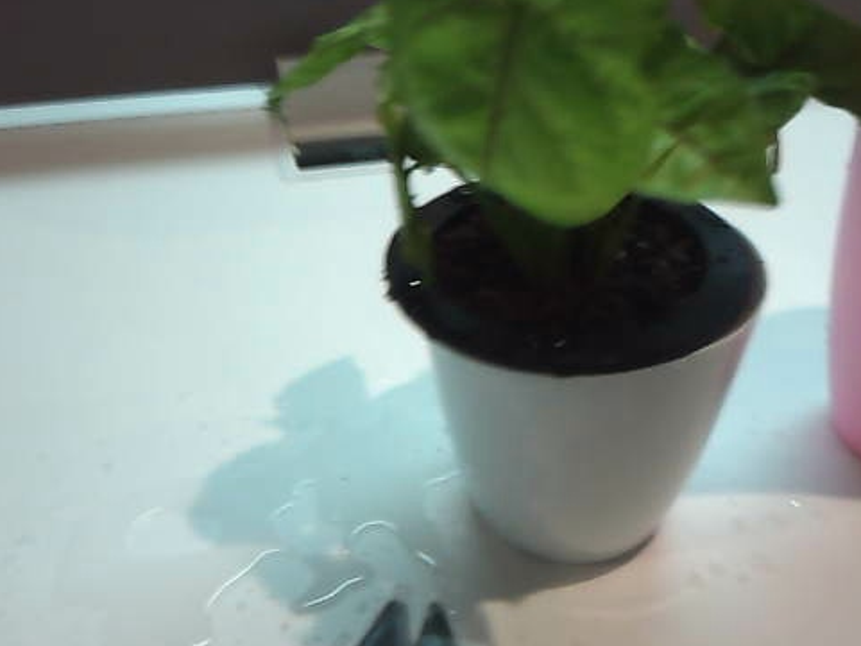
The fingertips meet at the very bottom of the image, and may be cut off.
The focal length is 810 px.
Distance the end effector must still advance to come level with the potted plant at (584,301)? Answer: 7.6 inches
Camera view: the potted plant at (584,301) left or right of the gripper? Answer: right
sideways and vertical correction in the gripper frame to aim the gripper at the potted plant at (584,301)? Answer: right by 1.6 inches, down by 2.4 inches
